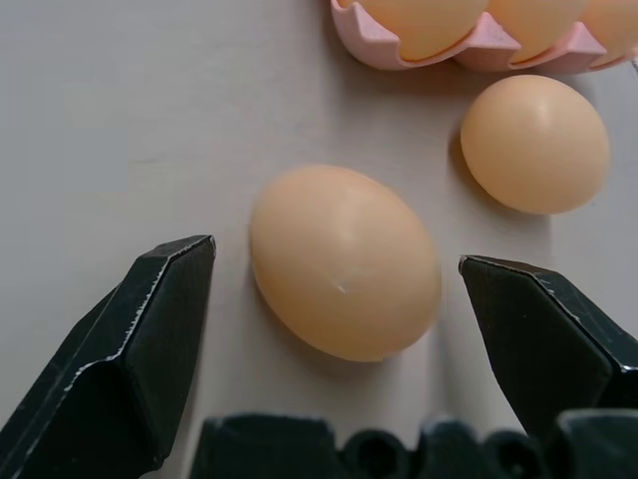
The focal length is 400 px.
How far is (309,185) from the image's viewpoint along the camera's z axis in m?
0.08

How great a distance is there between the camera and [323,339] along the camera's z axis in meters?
0.09

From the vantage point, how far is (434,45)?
0.373 feet

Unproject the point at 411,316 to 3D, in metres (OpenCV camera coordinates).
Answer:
(0.021, 0.017, 0.084)

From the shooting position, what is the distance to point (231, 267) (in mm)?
99

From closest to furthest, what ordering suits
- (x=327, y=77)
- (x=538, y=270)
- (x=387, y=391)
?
1. (x=538, y=270)
2. (x=387, y=391)
3. (x=327, y=77)

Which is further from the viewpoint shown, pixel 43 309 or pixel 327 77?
pixel 327 77

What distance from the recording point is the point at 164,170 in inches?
4.05

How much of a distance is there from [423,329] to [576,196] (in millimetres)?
68

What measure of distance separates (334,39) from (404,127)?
0.131ft

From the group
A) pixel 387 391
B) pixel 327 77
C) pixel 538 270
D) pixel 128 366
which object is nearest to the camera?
pixel 128 366

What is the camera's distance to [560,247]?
136 millimetres

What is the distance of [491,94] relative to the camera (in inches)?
4.80

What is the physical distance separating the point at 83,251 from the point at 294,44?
9.2 cm

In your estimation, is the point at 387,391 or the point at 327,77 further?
the point at 327,77

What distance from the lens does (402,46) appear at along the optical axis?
0.11 m

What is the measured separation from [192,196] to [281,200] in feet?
0.10

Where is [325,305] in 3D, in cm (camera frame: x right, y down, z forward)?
(0.2, 1.4, 8.1)

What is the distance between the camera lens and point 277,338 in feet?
0.32

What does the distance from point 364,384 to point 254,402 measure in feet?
0.09

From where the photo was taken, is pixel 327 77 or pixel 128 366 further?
pixel 327 77

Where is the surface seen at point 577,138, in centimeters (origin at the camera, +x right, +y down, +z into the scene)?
(7.5, -2.9, 11.2)

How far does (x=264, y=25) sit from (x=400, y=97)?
0.169ft
